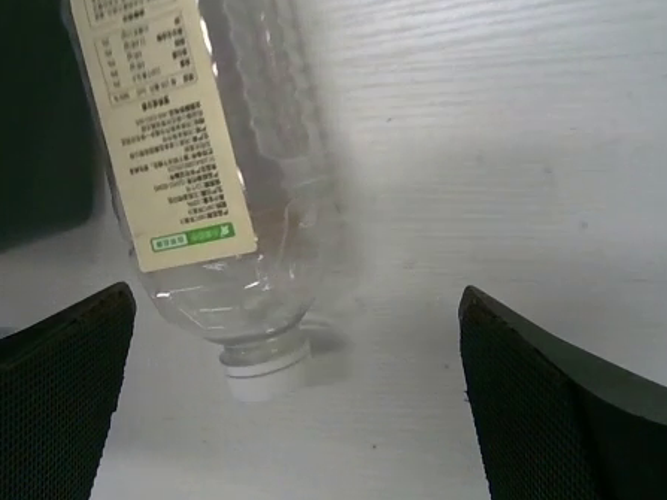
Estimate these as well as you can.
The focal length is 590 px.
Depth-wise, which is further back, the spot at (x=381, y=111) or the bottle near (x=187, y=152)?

the spot at (x=381, y=111)

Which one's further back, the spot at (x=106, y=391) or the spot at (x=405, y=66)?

the spot at (x=405, y=66)

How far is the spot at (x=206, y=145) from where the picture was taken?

approx. 211 millimetres

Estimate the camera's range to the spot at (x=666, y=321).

approx. 255 millimetres

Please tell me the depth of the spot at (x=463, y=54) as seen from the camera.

approx. 256 millimetres

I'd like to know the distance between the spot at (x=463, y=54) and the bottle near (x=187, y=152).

approx. 129 millimetres

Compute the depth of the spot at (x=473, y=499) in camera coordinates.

approx. 298 millimetres

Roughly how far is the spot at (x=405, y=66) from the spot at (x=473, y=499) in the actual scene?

approx. 215 millimetres

